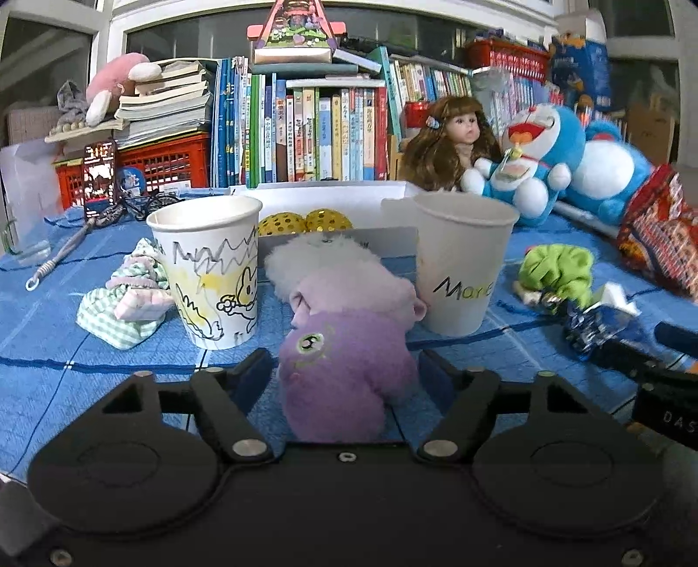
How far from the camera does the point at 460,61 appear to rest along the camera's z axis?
0.76m

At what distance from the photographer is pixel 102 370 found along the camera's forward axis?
0.550 feet

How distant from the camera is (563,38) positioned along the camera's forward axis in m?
0.55

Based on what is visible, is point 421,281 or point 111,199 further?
point 111,199

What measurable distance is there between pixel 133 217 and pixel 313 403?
20.94 inches

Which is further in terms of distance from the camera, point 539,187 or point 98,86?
point 98,86

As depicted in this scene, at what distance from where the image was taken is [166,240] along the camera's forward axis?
16.4 cm

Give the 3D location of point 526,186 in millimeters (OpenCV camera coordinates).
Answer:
(253, -125, 398)

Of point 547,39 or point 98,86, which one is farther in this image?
point 547,39

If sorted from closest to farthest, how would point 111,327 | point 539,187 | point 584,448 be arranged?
point 584,448 < point 111,327 < point 539,187

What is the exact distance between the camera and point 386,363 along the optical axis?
6.27 inches

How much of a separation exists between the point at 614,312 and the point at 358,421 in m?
0.21

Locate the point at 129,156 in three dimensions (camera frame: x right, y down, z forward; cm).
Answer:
(-43.0, -23.4, 50.8)

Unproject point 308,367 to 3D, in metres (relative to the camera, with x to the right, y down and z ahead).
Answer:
(-0.019, 0.045, 0.152)

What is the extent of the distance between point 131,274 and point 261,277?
0.392 feet

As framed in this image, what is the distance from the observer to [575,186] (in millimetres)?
463

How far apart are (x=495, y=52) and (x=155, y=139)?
78.4cm

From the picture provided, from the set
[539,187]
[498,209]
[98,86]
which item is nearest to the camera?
[498,209]

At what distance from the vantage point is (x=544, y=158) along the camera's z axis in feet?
1.40

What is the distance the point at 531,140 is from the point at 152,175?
2.281 feet

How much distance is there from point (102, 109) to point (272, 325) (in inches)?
22.57

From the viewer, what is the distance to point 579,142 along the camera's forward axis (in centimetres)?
39.7

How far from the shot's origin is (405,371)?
0.530 ft
